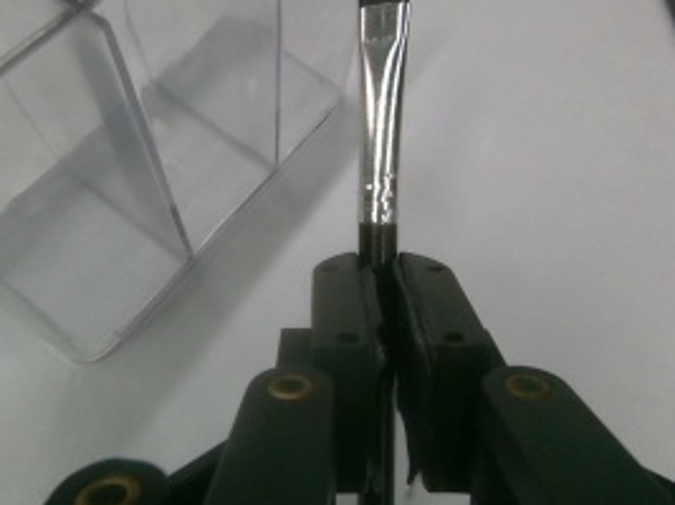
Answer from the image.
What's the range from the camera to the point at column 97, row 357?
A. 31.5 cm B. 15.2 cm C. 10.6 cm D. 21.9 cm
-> B
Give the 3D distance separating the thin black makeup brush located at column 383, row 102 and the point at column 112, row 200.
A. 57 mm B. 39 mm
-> A
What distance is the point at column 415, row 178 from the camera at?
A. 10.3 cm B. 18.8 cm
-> B
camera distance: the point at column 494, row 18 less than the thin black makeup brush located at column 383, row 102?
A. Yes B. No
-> B
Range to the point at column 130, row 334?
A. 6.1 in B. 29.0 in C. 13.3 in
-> A
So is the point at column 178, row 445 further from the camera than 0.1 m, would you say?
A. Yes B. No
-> A
